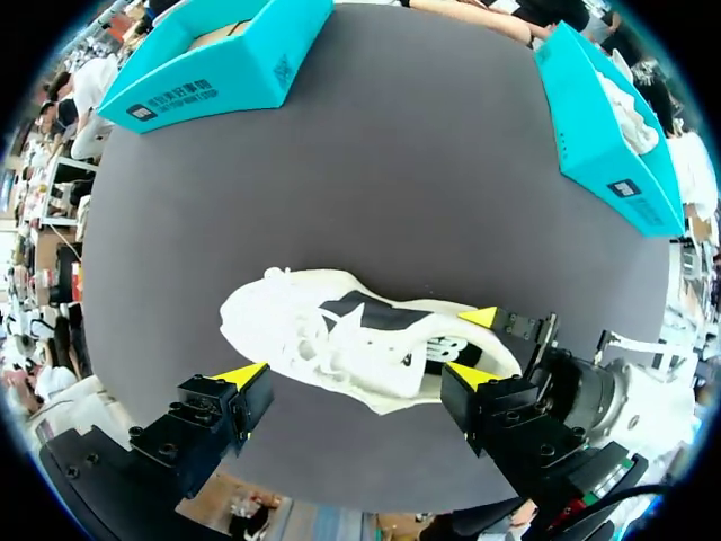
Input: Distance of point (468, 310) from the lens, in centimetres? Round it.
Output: Approximately 24cm.
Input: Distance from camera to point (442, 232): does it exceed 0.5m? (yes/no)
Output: No.
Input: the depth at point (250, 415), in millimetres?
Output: Approximately 81mm.
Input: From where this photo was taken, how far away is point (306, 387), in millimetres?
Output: Approximately 269mm.
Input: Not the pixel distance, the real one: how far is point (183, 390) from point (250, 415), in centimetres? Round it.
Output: Approximately 3cm.
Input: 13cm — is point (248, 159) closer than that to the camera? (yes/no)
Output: No.
